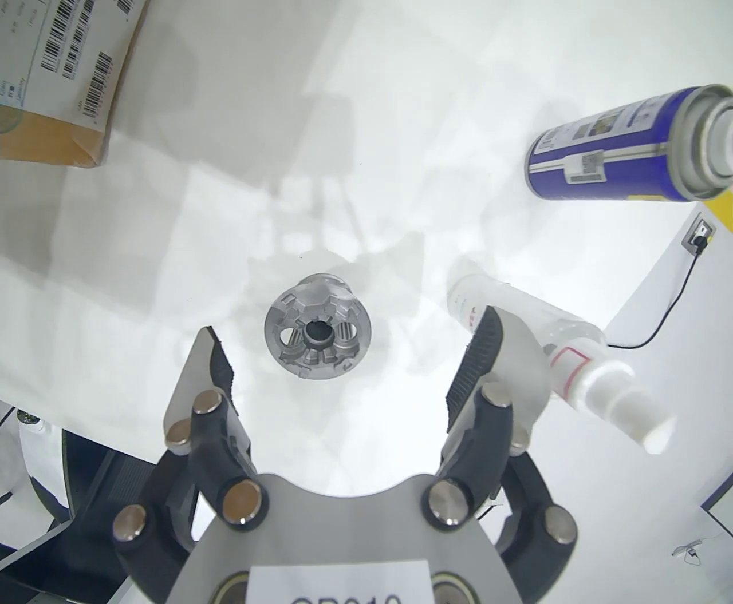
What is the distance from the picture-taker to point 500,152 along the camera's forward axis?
165 mm

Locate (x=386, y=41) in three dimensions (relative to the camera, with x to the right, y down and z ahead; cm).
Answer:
(1.6, -14.1, 14.2)

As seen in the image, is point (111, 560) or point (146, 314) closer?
point (146, 314)

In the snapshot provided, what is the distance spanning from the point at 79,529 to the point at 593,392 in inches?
32.67

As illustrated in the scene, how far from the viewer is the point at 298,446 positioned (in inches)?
9.46

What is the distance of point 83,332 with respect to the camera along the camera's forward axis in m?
0.195

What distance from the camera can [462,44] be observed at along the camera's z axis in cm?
14.4

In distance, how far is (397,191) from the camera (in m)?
0.171

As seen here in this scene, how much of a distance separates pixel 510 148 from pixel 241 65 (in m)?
0.164

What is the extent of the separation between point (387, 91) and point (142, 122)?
0.142 meters

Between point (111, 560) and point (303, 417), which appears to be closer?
point (303, 417)

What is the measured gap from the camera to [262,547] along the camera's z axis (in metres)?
0.050

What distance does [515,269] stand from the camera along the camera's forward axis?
0.631 feet

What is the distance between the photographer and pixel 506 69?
0.487 feet

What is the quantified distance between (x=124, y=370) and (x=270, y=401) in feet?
0.372

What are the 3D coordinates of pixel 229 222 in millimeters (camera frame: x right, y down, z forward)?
(-82, -48, 173)
